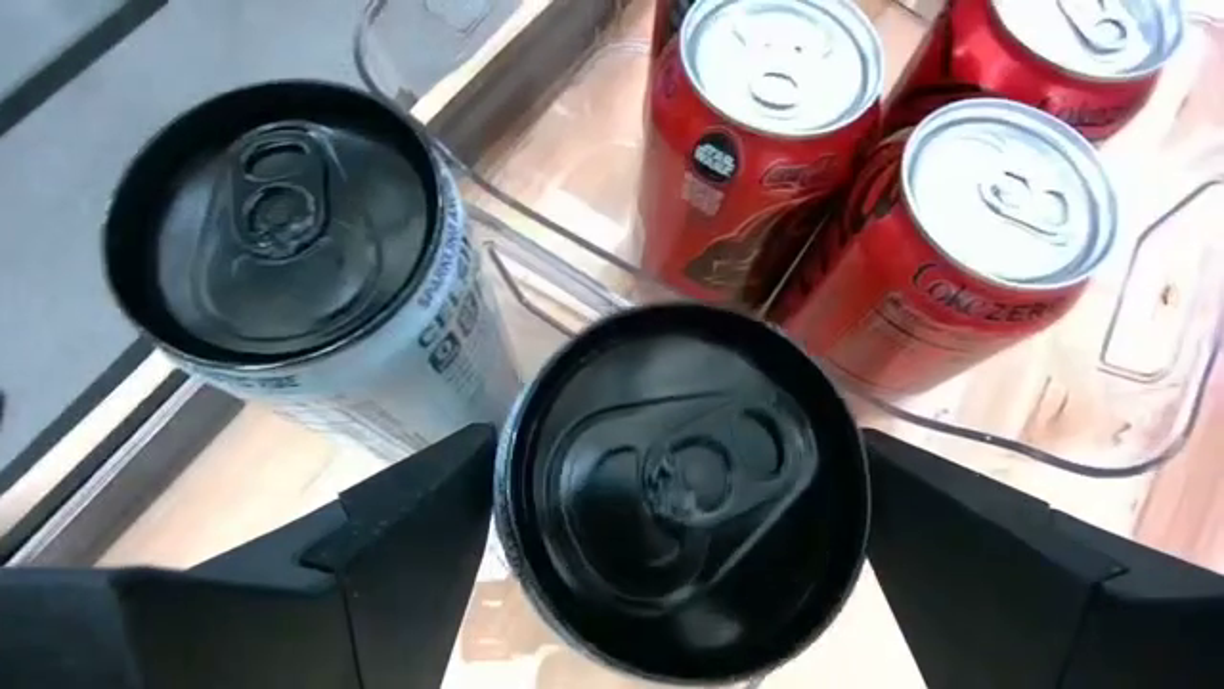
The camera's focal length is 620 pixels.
- Which side of the dark-topped can seen at column 681, row 508, right or left in the image, would need padding to protect it from a sideways knock against the red can seen at column 959, row 251? Return JSON.
- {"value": "right"}
- If a cloth is pulled across the picture starting from the right edge, which gets covered first: the red can seen at column 959, row 251 or the dark-topped can seen at column 681, row 508? Return JSON.
- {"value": "the red can"}
